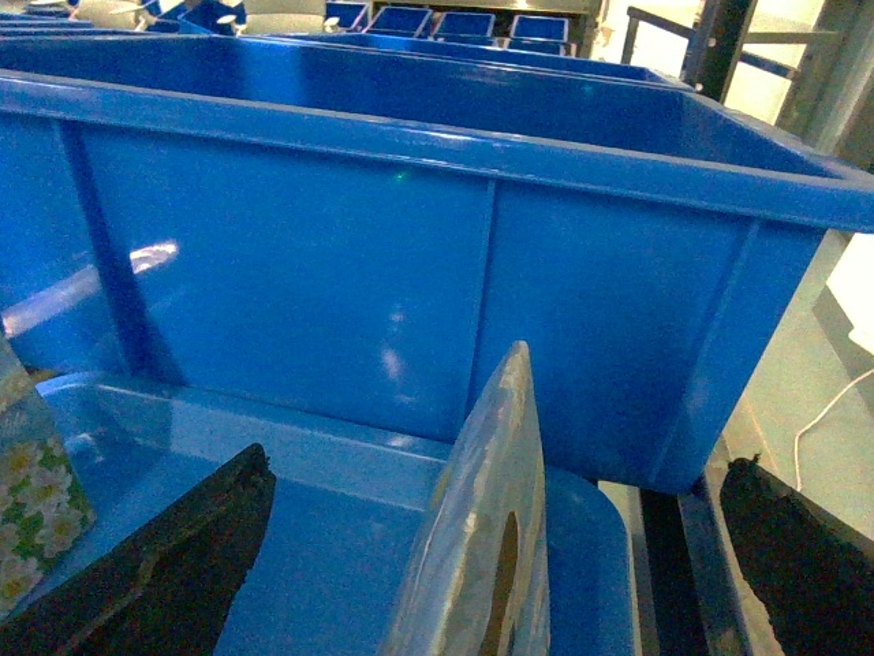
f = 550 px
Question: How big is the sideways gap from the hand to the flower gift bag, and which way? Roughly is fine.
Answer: The off-center distance of the flower gift bag from the gripper centerline is 0.18 metres left.

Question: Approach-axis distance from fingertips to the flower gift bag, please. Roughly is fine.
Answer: The axial distance from the jaws to the flower gift bag is 0.09 metres.

